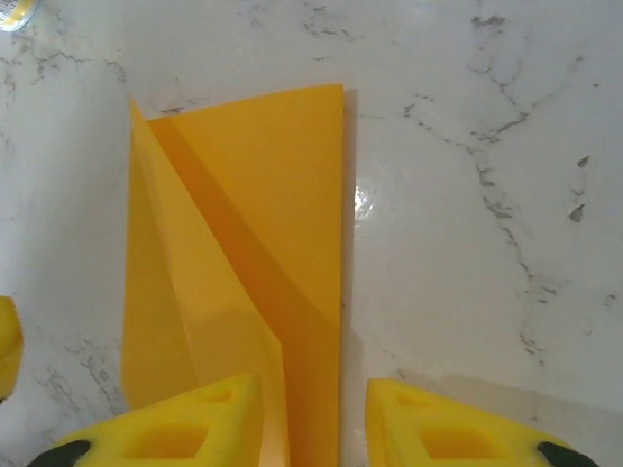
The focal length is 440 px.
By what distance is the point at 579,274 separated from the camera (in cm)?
8.4

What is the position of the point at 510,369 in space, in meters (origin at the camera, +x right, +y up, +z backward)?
(0.041, -0.028, -0.091)

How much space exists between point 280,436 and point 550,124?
0.099m

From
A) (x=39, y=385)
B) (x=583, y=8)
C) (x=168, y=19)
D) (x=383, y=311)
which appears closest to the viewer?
(x=583, y=8)

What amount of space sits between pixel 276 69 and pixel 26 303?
176 mm

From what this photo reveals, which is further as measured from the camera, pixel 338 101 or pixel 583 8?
pixel 338 101

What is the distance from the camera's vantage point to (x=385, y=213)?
107 millimetres

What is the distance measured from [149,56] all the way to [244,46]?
0.048 meters

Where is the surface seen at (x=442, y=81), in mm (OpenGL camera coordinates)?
(30, 35, -99)

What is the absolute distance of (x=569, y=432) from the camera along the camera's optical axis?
8.5 centimetres

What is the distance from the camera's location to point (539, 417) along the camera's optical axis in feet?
0.288

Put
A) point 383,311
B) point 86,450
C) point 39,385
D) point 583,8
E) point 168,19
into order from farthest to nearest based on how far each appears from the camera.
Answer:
point 39,385
point 168,19
point 383,311
point 583,8
point 86,450

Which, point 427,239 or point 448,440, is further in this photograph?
point 427,239

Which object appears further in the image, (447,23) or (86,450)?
(447,23)

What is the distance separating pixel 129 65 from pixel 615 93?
15.8cm

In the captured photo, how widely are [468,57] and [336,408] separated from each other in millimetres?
90

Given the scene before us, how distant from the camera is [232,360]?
0.428 feet

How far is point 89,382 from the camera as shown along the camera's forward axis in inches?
7.16

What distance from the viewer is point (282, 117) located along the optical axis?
0.124 m

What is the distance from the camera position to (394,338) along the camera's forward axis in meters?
0.105

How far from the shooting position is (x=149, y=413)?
73 mm

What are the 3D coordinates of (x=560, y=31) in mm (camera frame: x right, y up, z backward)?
(49, 40, -86)

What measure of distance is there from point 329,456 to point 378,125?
8.5cm
